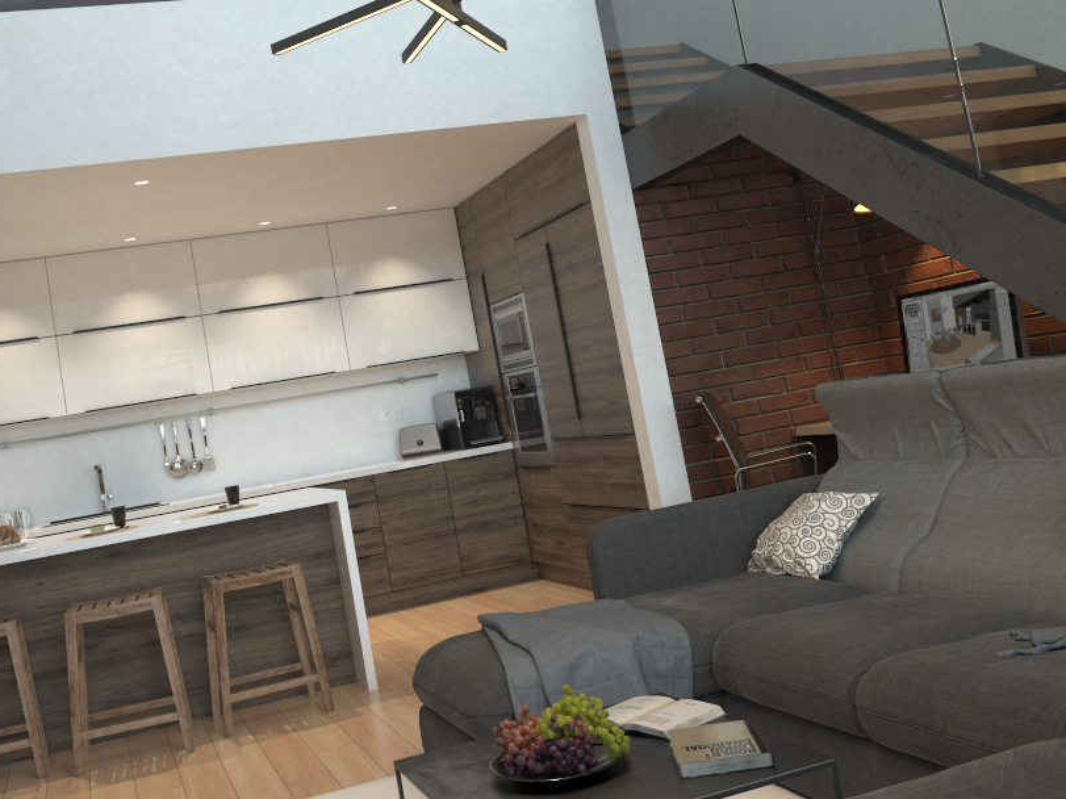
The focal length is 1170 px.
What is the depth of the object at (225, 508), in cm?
503.5
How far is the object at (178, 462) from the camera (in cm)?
722.3
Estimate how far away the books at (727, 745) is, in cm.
236.6
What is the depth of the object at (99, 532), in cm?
492.3
